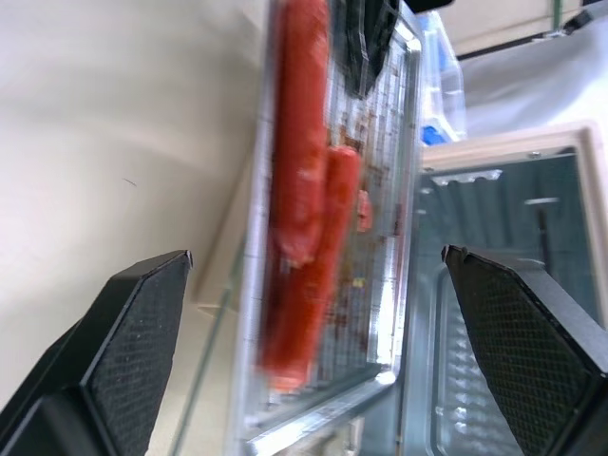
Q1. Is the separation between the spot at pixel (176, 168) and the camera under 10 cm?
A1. No

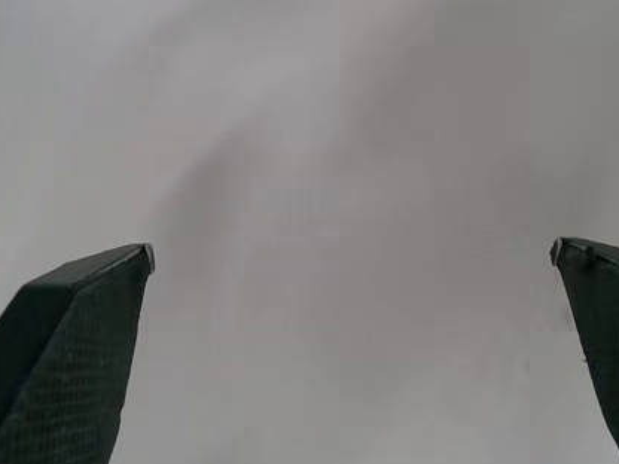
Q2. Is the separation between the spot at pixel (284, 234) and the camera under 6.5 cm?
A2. No

